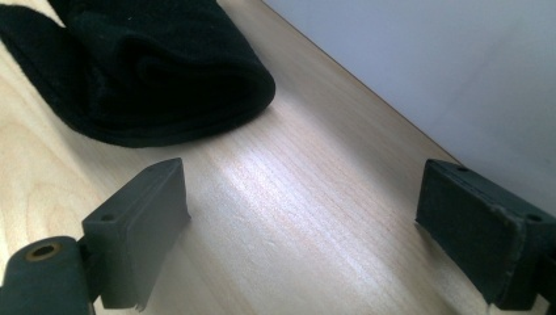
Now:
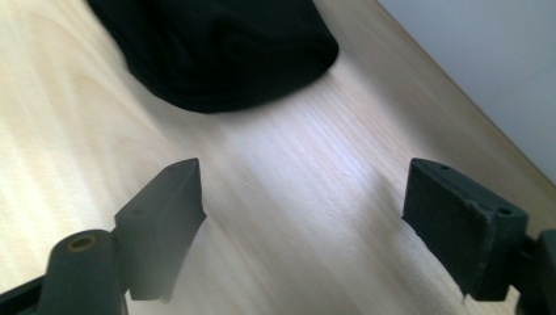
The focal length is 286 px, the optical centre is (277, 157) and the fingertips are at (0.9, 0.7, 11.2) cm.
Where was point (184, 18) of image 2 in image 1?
[96, 41]
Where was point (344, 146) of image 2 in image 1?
[287, 181]
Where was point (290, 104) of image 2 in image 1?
[229, 140]
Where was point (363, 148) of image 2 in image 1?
[309, 183]
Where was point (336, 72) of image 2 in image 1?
[278, 109]
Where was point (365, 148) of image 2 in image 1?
[310, 183]
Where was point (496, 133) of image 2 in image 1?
[449, 158]
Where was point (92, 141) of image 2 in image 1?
[5, 187]
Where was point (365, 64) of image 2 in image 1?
[308, 100]
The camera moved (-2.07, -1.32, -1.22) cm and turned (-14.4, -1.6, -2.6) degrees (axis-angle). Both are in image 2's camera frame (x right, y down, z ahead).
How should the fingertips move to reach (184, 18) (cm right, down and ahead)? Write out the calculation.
In image 1: (96, 41)
Lens distortion: small
With the camera's turn undone = (96, 41) rotated by (14.4, 1.6, 2.6) degrees = (88, -61)
Shift in x = 88 - 184 = -96 px
Pixels from centre = 88 - 277 = -189 px
Depth = (focal length * move right - pixels from centre * move ahead) / shift = (286 * (-2.07) - (-189) * (-1.22)) / (-96) = (-592.02 - 230.58) / (-96) = -822.6 / (-96) = 8.6 cm
Right of the camera = (x - centre x) * depth / focal length = (184 - 277) * 8.6 / 286 = -2.8 cm
Down from the camera = (y - centre y) * depth / focal length = (18 - 157) * 8.6 / 286 = -4.2 cm
Offset = (right, down, depth) - fingertips = (-2.8, -4.2, 8.6) - (0.9, 0.7, 11.2) = (-3.7, -4.9, -2.6) cm
Between the fingers? no
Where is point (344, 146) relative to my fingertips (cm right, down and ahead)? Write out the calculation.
In image 1: (287, 181)
Lens distortion: small
With the camera's turn undone = (287, 181) rotated by (14.4, 1.6, 2.6) degrees = (296, 109)
Shift in x = 296 - 344 = -48 px
Pixels from centre = 296 - 277 = 19 px
Depth = (focal length * move right - pixels from centre * move ahead) / shift = (286 * (-2.07) - 19 * (-1.22)) / (-48) = (-592.02 - (-23.18)) / (-48) = -568.84 / (-48) = 11.9 cm
Right of the camera = (x - centre x) * depth / focal length = (344 - 277) * 11.9 / 286 = 2.8 cm
Down from the camera = (y - centre y) * depth / focal length = (146 - 157) * 11.9 / 286 = -0.5 cm
Offset = (right, down, depth) - fingertips = (2.8, -0.5, 11.9) - (0.9, 0.7, 11.2) = (1.9, -1.2, 0.7) cm
Between the fingers? maybe
